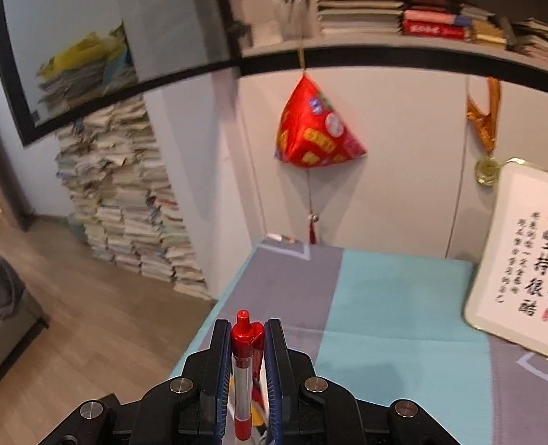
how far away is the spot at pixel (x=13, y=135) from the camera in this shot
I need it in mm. roughly 1817 millimetres
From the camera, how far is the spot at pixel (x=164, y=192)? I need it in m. roughly 0.995 metres
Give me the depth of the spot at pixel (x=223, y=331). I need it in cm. roughly 10.5 centimetres
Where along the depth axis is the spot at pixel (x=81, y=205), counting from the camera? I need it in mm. roughly 1304 millimetres
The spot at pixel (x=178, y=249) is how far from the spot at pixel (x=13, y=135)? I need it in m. roughly 2.275 metres
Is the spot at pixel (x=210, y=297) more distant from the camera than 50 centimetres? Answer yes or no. yes
